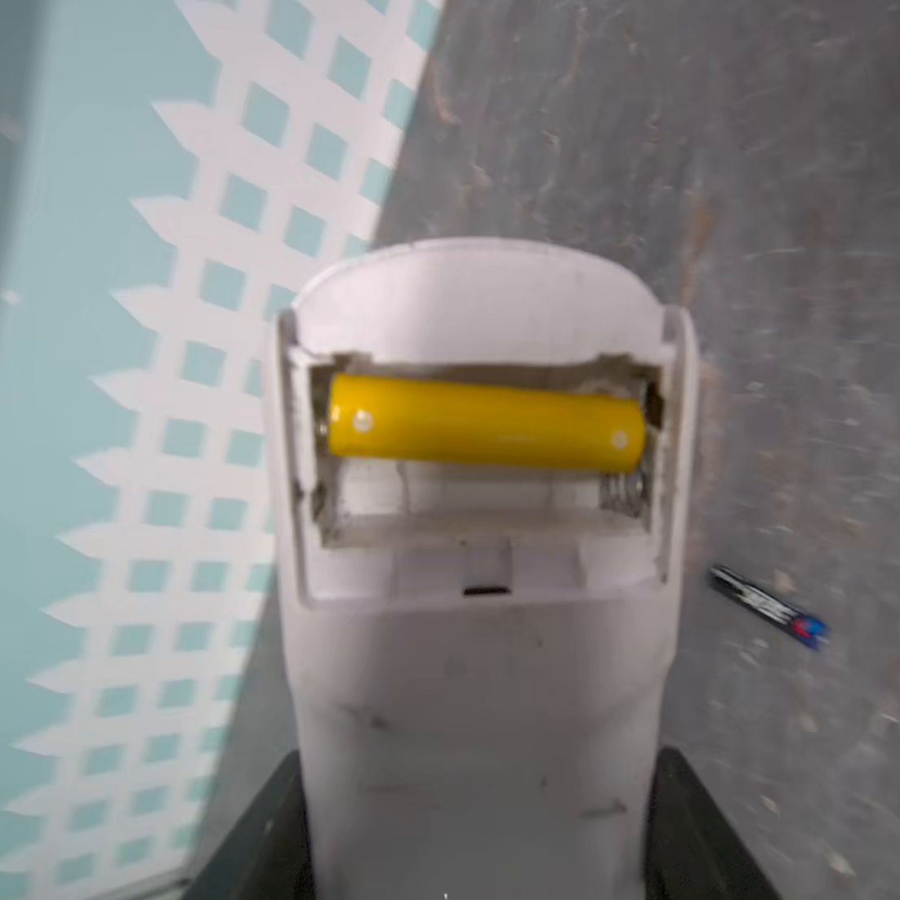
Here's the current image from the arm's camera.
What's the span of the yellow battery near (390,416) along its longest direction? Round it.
About 4 centimeters
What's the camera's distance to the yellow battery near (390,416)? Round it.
About 7 centimeters
